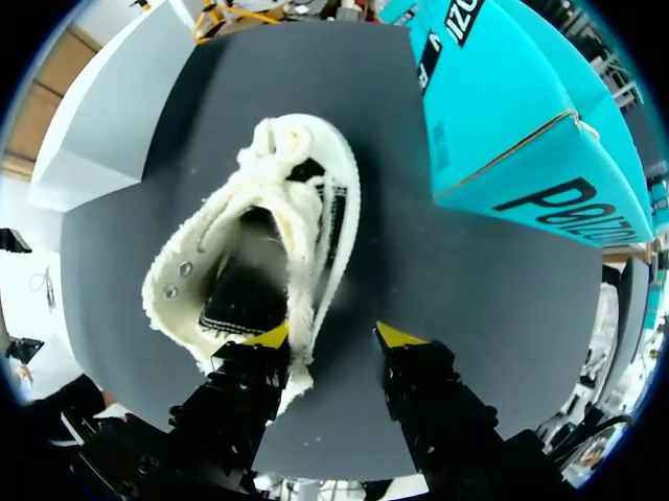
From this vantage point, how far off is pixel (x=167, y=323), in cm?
roughly 10.0 cm
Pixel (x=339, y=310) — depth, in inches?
roughly 7.3 in
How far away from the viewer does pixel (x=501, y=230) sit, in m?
roughly 0.187 m
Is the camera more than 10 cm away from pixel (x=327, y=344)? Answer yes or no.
yes
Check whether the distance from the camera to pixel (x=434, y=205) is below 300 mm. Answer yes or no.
yes
